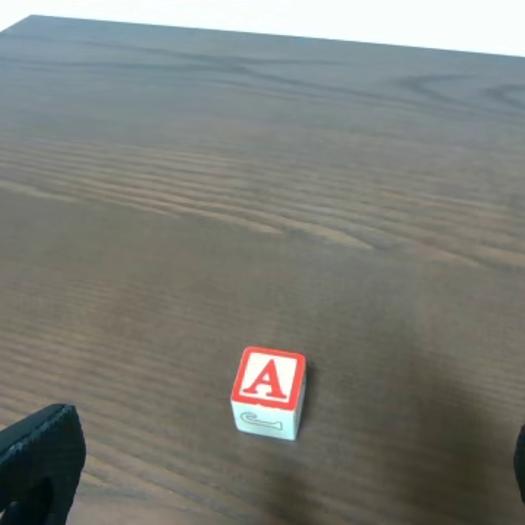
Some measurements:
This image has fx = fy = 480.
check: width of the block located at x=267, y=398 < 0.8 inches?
no
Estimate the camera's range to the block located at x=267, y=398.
approximately 213 millimetres
